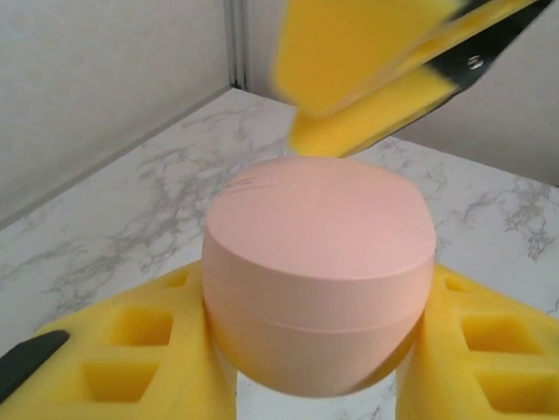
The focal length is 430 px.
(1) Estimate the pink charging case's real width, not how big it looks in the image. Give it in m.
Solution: 0.036 m.
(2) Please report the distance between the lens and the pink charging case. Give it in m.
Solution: 0.064 m.
